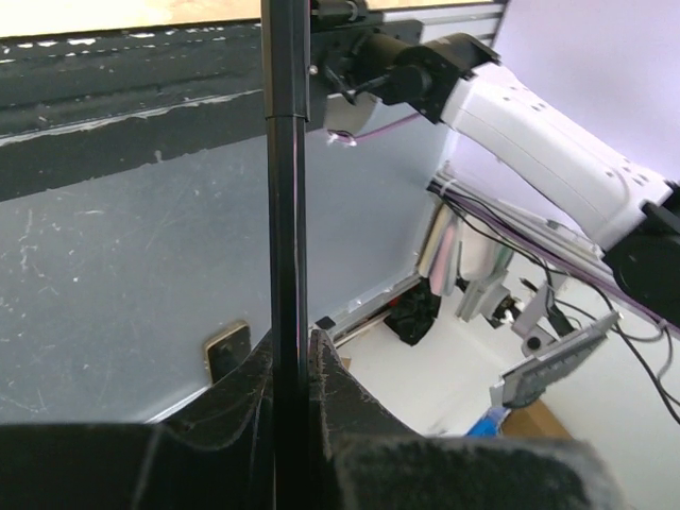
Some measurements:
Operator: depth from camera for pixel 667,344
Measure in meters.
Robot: ~0.671 meters
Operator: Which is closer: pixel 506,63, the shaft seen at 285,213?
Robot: The shaft seen at 285,213
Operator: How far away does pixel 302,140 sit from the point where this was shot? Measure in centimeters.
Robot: ~8.8 centimeters
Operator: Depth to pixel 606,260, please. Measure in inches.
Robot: ~14.8 inches
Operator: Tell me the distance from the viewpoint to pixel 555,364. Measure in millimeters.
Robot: ~629 millimeters
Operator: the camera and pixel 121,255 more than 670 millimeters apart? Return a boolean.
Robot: False
